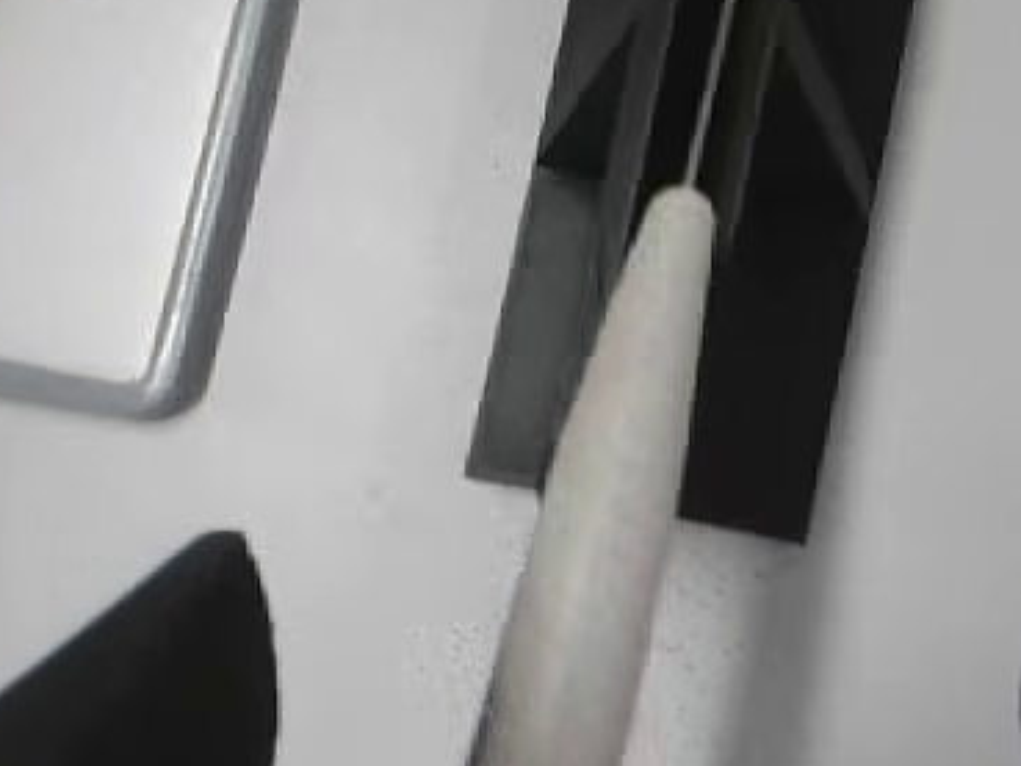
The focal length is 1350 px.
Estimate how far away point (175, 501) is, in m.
0.309
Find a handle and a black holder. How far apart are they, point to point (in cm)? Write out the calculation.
Handle: pixel (610, 485), depth ~ 16.4 cm
Black holder: pixel (718, 159), depth ~ 18.3 cm
Gap across the image ~ 4.4 cm
Depth gap = 18.3 - 16.4 = 1.9 cm
Straight-line distance = sqrt(gap across the image**2 + depth gap**2) = sqrt(4.4**2 + 1.9**2) = 4.8 cm
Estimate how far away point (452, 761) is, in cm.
30.4
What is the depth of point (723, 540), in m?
0.307
